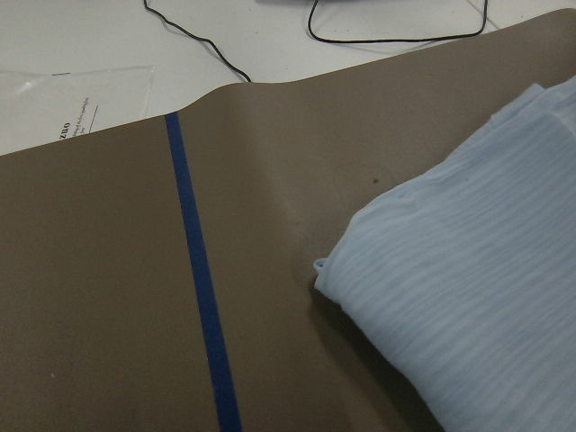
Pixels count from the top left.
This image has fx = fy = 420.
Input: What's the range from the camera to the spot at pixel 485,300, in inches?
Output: 8.3 inches.
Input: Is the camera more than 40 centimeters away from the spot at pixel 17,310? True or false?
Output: False.
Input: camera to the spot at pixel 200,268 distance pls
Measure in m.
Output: 0.245 meters.
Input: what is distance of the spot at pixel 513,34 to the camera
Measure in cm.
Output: 34.7 centimeters.
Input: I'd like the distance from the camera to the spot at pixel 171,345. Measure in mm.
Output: 220 millimeters.
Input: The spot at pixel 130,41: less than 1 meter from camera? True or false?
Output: True.
